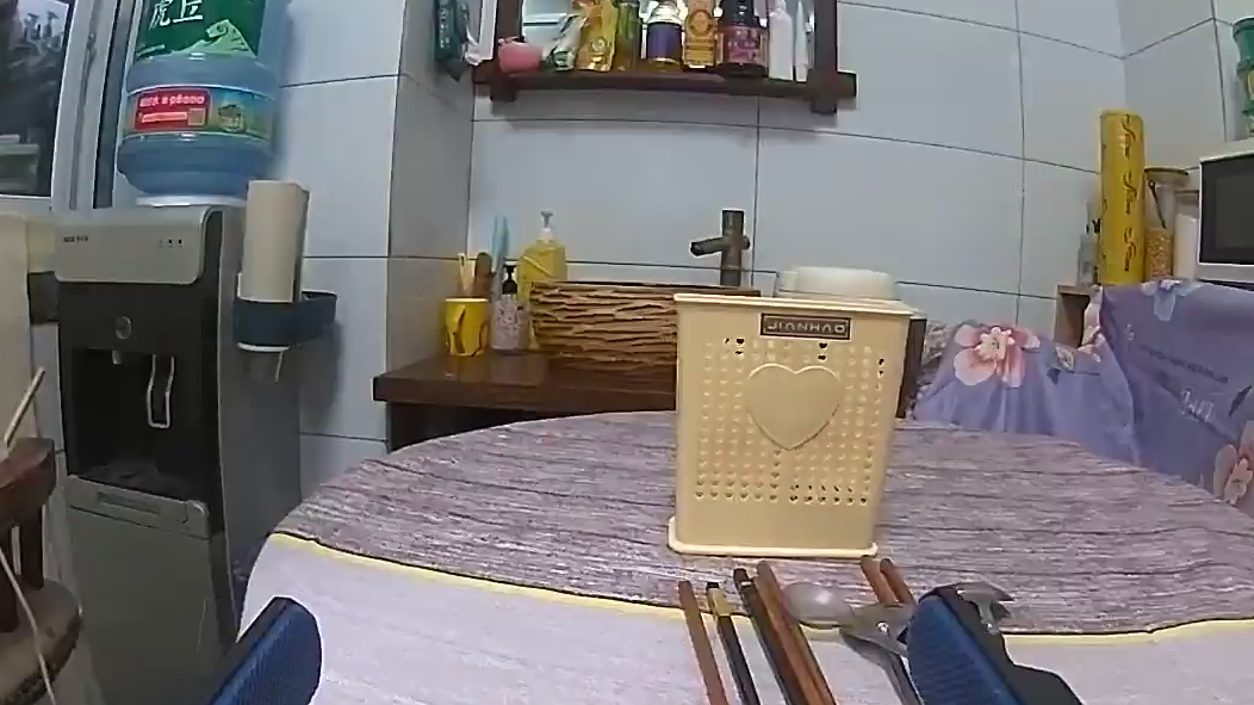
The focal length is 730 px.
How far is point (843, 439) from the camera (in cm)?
42.0
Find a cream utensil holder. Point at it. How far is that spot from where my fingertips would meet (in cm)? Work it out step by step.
Where the fingertips would meet: pixel (613, 579), depth ≈ 13.1 cm
Cream utensil holder: pixel (781, 424), depth ≈ 41.9 cm
Ahead = object depth - fingertip depth = 41.9 - 13.1 = 28.8 cm
Right of the fingertips ≈ 9.7 cm
Down from the fingertips ≈ -1.4 cm
Total distance = √(ahead² + right² + down²) = √(28.8² + 9.7² + (-1.4)²) = 30.4 cm
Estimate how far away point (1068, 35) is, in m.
1.279
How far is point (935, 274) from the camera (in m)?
1.407
